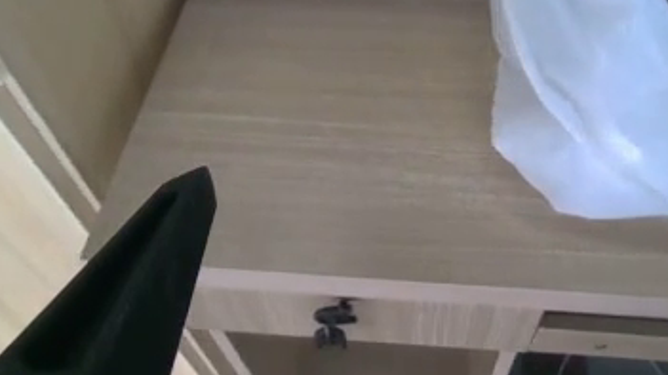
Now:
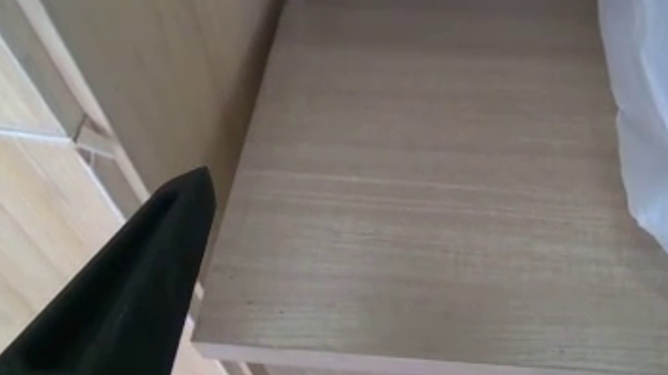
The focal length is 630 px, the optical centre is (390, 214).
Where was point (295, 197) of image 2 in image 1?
[191, 134]
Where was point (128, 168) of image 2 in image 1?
[20, 96]
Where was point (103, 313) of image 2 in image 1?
on the gripper
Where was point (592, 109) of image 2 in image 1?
[478, 58]
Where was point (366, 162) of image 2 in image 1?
[260, 104]
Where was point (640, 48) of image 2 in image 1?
out of view
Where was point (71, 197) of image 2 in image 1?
out of view
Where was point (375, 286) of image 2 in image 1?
[256, 211]
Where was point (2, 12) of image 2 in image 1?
out of view
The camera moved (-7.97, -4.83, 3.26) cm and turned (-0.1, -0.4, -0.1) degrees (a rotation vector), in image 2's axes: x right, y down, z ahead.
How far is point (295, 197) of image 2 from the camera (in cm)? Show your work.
Match in image 1: (191, 134)
Lens distortion: small
With the camera's turn undone = (191, 134) rotated by (0.1, 0.4, 0.1) degrees = (196, 133)
Disparity in x = 196 - 295 = -99 px
Pixels from centre = 196 - 390 = -194 px
Depth = (focal length * move right - pixels from centre * move ahead) / disparity = (630 * (-7.97) - (-194) * 3.26) / (-99) = (-5021.1 - (-632.44)) / (-99) = -4388.66 / (-99) = 44.3 cm
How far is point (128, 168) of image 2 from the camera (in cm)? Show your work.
Match in image 1: (20, 96)
Lens distortion: small
With the camera's turn undone = (20, 96) rotated by (0.1, 0.4, 0.1) degrees = (26, 95)
Disparity in x = 26 - 128 = -102 px
Pixels from centre = 26 - 390 = -364 px
Depth = (focal length * move right - pixels from centre * move ahead) / disparity = (630 * (-7.97) - (-364) * 3.26) / (-102) = (-5021.1 - (-1186.64)) / (-102) = -3834.46 / (-102) = 37.6 cm
